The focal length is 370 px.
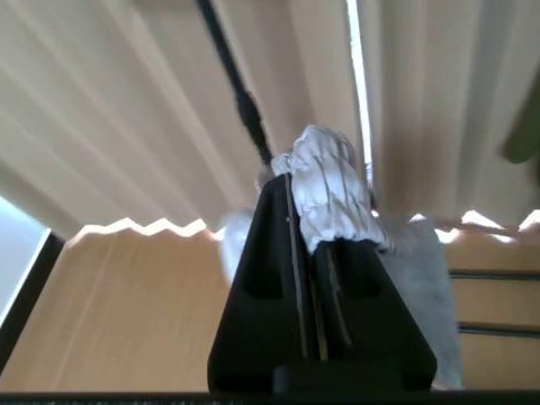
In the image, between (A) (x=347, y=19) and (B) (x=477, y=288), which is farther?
(B) (x=477, y=288)

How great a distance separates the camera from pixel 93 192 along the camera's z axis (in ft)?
4.600

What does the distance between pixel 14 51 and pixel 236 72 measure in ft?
2.197

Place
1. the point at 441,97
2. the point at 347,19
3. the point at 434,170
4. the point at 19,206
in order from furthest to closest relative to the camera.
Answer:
the point at 19,206 → the point at 434,170 → the point at 441,97 → the point at 347,19

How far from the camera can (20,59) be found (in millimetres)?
880

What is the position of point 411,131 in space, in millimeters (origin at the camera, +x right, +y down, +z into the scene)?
(342, -173, 892)

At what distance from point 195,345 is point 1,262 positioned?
87.2cm

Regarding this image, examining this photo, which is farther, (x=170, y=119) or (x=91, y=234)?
(x=91, y=234)

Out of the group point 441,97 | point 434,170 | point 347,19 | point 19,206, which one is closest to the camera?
point 347,19

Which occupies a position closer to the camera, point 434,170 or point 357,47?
point 357,47

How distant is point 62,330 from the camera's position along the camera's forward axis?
152.3 centimetres

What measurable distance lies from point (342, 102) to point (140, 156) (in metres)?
0.660

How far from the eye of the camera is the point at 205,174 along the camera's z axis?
1.200 m

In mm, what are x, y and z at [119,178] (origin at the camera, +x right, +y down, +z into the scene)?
(-519, -84, 1286)

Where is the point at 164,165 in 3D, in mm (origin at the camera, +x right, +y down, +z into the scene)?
(-333, -117, 1180)

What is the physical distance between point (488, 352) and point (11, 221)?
1.752 metres

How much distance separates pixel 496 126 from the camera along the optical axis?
0.837 meters

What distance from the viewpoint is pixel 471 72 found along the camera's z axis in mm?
711

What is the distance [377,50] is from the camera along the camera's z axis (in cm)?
68.6

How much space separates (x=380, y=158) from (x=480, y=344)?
593mm

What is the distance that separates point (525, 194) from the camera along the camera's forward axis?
39.13 inches

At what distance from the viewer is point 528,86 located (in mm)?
731

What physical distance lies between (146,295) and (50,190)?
1.810 ft
